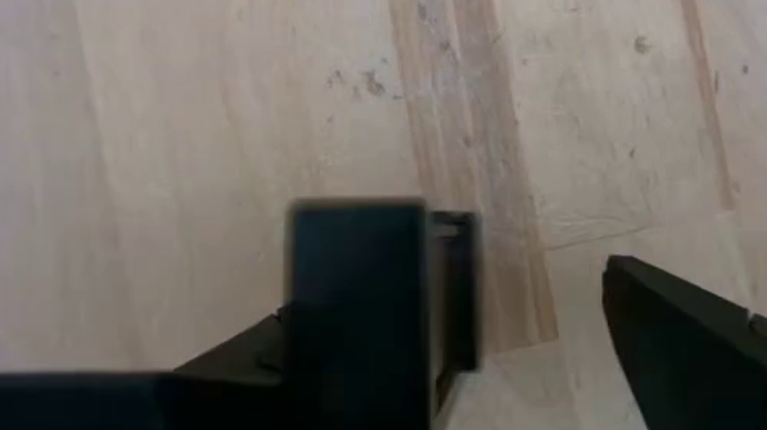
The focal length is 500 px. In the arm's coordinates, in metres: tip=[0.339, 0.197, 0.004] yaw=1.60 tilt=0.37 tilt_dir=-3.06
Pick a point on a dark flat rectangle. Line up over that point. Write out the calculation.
Dark flat rectangle: at (360, 308)
Going straight down, the gripper lands at: (489, 265)
Error right in the picture ≈ -0.018 m
Error up in the picture ≈ 0.004 m
Picture right, in the arm's axes = (cos(yaw), sin(yaw)) = (cos(1.60), sin(1.60)) = (-0.029, 1.000)
Picture up, in the arm's axes = (-sin(yaw), cos(yaw)) = (-1.000, -0.029)
Move = error right * picture right + error up * picture up = -0.018 * (-0.029, 1.000) + 0.004 * (-1.000, -0.029) = (-0.003, -0.018) m
Goal = tip + move = (0.339, 0.197) + (-0.003, -0.018) = (0.336, 0.179) m
Distance to move = sqrt((-0.003)^2 + (-0.018)^2) = 0.018 m
Lined up before moving (within 0.02 m)? 0.018 < 0.02, so yes
